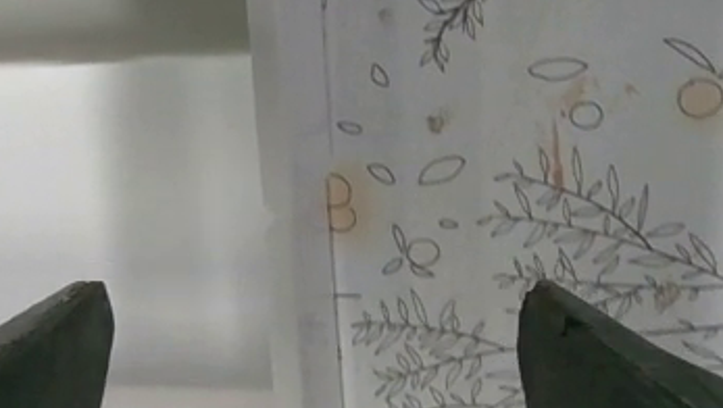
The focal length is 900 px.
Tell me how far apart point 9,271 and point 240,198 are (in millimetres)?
61

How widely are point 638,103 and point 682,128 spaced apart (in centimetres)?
1.0

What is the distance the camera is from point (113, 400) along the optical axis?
0.709ft

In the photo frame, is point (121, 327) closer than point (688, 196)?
No

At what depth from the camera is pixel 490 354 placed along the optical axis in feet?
0.661

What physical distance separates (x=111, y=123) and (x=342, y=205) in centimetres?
5.5

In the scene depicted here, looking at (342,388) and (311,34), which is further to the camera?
(342,388)

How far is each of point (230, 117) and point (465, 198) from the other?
5.4cm

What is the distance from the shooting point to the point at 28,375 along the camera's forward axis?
110 millimetres

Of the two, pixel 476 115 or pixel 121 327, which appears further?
pixel 121 327

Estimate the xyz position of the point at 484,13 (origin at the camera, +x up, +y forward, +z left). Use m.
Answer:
(0.039, 0.185, -0.025)

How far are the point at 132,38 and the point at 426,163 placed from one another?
0.070 m

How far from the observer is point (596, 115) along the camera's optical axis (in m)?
0.187

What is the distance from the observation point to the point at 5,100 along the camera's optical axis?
20.2cm

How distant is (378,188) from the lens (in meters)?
0.196

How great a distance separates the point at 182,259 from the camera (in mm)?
205

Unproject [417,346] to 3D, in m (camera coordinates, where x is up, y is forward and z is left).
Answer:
(-0.032, 0.203, -0.012)

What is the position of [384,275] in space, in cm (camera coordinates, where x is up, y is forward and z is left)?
(-1.6, 20.1, -0.5)

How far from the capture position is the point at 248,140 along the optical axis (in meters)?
0.197

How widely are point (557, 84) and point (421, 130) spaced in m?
0.029

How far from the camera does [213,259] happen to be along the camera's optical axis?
0.204 metres
